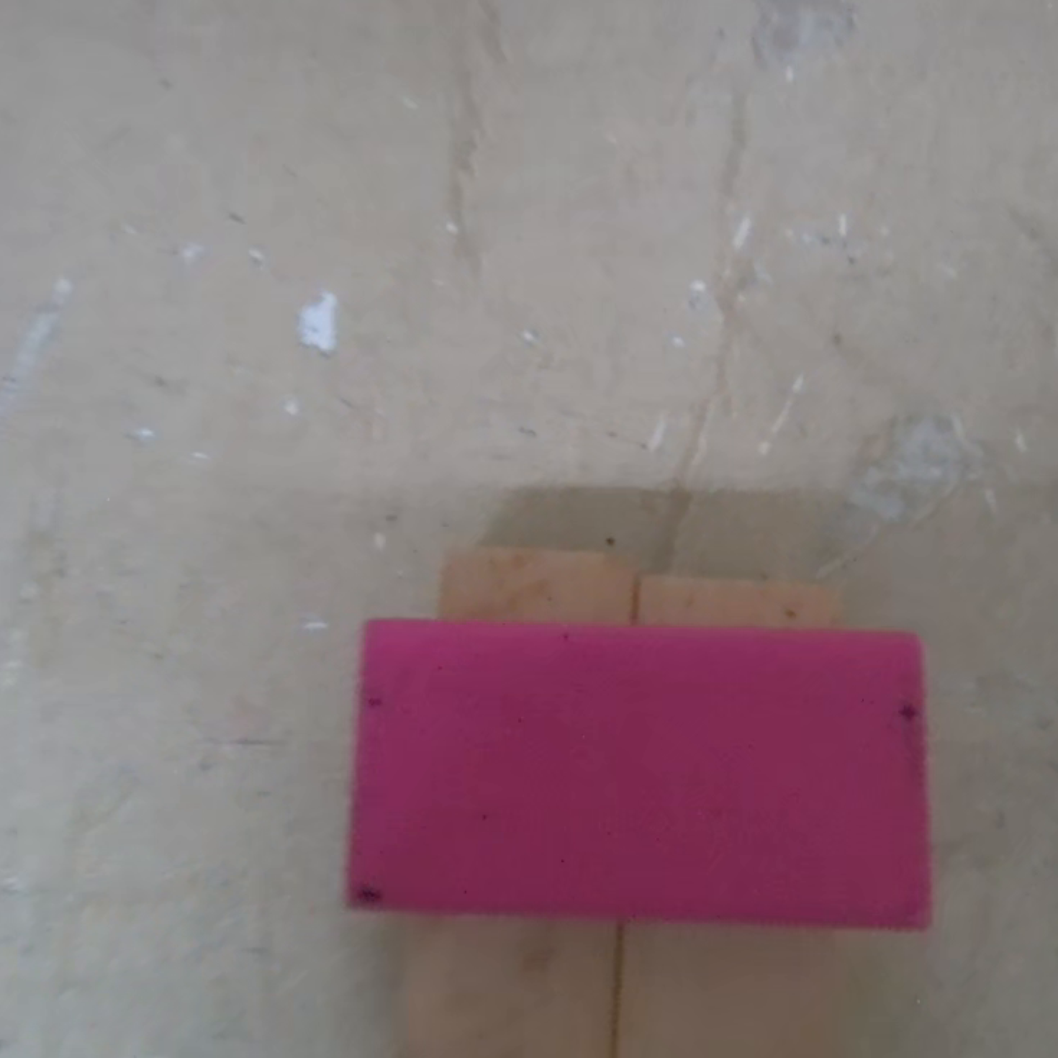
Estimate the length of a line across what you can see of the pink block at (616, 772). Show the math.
True size ≈ 5.9 cm
Opposite edges: (356, 766), (924, 781)
Apparent size = sqrt((924 - 356)^2 + (781 - 766)^2) = 568 px
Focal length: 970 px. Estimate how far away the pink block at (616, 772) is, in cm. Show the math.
Distance = focal length * true size / apparent size = 970 * 5.9 / 568 = 10.1 cm
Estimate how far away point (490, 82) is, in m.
0.150
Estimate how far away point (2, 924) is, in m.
0.130
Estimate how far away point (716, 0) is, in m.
0.151
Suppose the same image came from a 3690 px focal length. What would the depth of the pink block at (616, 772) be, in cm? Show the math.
Distance = focal length * true size / apparent size = 3690 * 5.9 / 568 = 38.3 cm
